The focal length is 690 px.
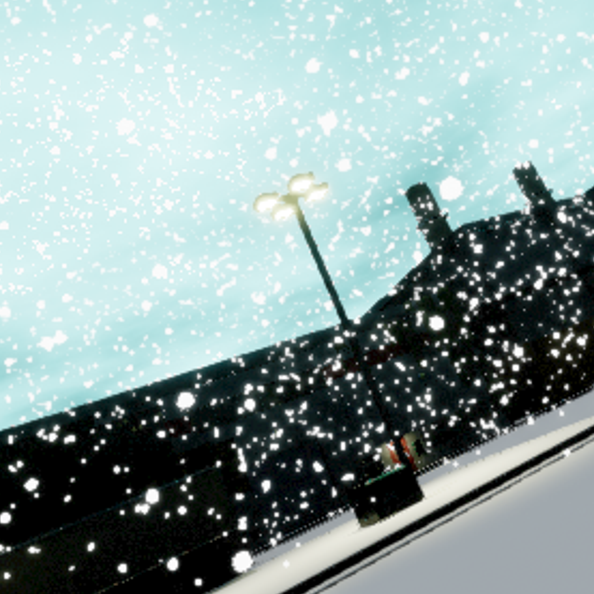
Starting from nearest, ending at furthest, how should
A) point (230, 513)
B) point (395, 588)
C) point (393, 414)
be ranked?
point (395, 588), point (230, 513), point (393, 414)

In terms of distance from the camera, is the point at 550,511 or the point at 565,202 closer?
the point at 550,511

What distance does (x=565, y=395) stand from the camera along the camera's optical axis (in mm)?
52064

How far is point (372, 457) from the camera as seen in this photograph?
44735mm

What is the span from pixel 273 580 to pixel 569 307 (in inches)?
1825

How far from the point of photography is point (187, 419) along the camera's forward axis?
42347 millimetres

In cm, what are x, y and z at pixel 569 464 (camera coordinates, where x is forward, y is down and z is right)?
(1352, 334, 552)

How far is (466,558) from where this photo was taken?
9037 mm

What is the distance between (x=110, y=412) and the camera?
41.1 metres

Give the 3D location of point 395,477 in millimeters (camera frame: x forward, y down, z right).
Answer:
(18525, 4733, 2723)

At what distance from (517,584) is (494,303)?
48.1 m

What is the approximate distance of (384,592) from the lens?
949 cm

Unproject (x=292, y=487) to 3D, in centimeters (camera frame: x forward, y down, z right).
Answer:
(4306, 1138, 4)

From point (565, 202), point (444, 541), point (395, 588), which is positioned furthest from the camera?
point (565, 202)

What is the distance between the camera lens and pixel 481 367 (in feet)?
164

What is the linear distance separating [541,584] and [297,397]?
129 ft

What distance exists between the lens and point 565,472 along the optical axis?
41.4 feet

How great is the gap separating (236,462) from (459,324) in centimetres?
2460

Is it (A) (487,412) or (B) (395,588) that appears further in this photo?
(A) (487,412)

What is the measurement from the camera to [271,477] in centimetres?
4294

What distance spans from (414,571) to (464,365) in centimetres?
4126

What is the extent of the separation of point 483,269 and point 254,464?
24.0 meters
